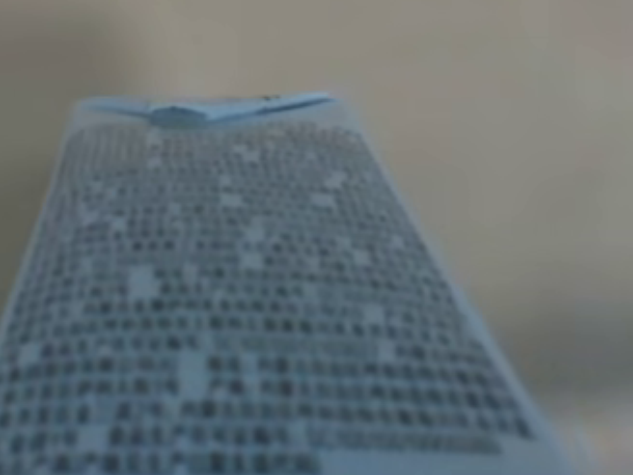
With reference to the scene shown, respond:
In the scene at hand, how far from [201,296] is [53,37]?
0.140 meters

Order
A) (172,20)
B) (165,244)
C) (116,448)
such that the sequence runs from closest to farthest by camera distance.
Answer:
(116,448) → (165,244) → (172,20)

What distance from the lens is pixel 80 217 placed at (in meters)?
0.100

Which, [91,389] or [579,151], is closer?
[91,389]

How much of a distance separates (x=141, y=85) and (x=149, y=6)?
0.046ft

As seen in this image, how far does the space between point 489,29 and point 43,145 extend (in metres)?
0.084

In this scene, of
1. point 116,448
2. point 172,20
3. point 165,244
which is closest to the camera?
point 116,448

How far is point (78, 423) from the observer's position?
0.071 metres

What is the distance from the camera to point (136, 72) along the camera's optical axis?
21.6 cm

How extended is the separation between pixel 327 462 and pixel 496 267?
0.525ft

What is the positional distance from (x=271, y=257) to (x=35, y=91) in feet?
0.437

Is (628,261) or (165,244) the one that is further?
(628,261)

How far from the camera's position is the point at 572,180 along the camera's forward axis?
22.5 cm

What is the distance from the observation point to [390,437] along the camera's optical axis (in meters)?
0.074

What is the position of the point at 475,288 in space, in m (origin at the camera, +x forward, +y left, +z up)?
(0.226, -0.030, -0.010)

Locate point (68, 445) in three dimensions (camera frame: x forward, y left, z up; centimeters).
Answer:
(6.9, 1.5, -1.2)

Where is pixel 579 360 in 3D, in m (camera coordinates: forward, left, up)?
(0.230, -0.050, -0.024)

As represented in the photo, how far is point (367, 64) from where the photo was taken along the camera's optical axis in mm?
219

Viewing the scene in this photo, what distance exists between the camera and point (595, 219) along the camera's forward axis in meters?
0.226

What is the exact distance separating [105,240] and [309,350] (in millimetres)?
22

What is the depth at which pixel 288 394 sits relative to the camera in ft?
0.249

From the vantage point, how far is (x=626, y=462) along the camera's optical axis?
0.766 feet

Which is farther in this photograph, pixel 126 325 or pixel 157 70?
pixel 157 70
